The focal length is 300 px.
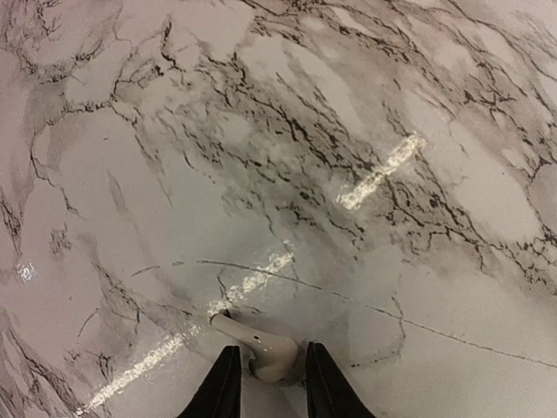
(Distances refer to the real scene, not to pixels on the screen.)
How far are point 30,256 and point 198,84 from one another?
0.397 ft

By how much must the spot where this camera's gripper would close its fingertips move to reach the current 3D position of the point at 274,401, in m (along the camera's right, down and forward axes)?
(0.000, 0.020, 0.002)

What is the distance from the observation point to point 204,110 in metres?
0.107

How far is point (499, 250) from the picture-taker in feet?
0.284

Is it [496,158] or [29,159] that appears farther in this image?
[29,159]

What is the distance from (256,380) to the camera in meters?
0.098

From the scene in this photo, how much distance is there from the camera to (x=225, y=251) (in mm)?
102

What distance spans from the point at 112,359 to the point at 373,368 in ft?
0.352

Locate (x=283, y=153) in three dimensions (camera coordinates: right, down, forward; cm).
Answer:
(0.4, -1.8, 10.1)

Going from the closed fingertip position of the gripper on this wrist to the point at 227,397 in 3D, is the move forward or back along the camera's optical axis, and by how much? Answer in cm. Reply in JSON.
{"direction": "back", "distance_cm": 2.2}

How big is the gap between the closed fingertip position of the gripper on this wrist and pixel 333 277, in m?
0.035

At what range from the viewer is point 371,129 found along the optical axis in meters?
0.097

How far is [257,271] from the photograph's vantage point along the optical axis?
10.0 centimetres

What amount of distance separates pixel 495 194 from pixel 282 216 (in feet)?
0.259

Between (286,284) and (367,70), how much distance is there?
0.082m

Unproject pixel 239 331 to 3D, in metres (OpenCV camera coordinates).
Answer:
(-0.011, 0.043, 0.098)

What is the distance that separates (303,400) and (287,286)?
4.5 cm

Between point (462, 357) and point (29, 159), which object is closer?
point (462, 357)

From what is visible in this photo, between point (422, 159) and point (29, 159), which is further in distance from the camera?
point (29, 159)

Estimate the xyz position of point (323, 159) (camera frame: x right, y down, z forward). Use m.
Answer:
(0.017, -0.016, 0.099)

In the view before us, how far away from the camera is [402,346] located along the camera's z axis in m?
0.090

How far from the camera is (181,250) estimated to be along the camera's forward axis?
105 mm

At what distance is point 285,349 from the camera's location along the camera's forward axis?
9.5cm

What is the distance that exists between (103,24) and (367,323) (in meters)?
0.184

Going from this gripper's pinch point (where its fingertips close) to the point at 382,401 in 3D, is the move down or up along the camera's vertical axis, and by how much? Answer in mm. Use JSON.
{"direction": "down", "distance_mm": 20}
